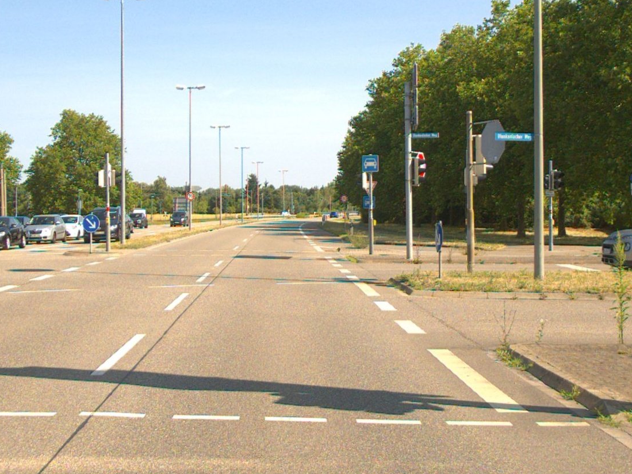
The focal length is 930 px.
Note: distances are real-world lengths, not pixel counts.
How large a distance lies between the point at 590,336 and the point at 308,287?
312 inches

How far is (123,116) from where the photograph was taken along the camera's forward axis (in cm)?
3897

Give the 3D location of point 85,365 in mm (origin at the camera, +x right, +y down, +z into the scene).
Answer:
(-2322, 1237, 9339)

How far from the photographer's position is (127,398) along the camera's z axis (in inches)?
304

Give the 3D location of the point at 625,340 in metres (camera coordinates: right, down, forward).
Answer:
(3.64, 1.16, 11.13)

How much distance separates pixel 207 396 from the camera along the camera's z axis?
806 centimetres

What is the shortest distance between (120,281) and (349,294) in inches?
232

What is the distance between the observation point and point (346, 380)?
8.83m

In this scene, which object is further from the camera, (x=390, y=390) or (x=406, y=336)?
(x=406, y=336)

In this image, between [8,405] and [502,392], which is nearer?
[8,405]

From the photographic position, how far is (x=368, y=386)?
850 centimetres

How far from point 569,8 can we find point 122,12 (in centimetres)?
2398

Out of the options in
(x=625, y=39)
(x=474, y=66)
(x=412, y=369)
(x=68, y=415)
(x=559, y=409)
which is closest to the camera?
(x=68, y=415)

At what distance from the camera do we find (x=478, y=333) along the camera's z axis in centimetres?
1247

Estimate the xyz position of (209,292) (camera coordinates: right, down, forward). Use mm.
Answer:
(-2083, 1029, 18076)

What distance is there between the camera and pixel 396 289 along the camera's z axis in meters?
19.1

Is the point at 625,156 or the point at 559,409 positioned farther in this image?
the point at 625,156

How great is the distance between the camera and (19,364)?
9577mm

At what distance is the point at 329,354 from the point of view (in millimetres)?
10487

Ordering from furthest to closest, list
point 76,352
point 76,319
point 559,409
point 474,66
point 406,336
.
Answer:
point 474,66 > point 76,319 > point 406,336 > point 76,352 > point 559,409

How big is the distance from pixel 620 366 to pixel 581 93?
1619 inches

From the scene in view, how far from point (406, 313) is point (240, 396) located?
7077mm

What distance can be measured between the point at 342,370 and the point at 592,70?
3874 centimetres
